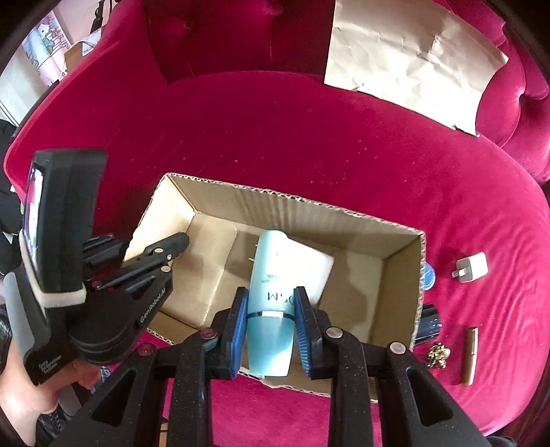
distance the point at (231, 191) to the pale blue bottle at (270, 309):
3.5 inches
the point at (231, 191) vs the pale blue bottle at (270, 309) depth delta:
1.9 inches
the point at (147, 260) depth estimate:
5.2 inches
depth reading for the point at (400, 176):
7.9 inches
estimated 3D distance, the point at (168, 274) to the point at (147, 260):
0.9 inches
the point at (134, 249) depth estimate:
5.5 inches
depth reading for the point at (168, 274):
5.0 inches
